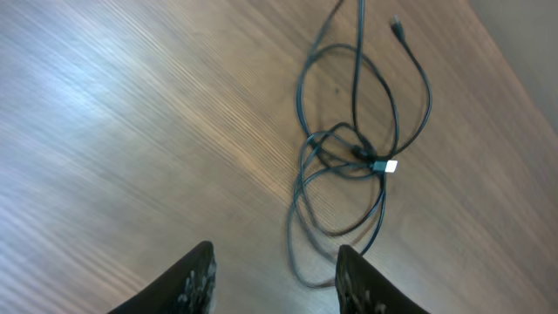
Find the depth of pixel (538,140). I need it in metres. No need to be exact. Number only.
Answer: 0.45
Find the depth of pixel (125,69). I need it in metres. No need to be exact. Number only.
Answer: 0.22
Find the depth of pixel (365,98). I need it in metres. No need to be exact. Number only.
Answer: 0.32
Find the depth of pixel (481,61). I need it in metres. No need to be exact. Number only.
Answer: 0.40
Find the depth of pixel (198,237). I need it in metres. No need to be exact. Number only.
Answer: 0.24
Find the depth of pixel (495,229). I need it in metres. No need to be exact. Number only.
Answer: 0.40
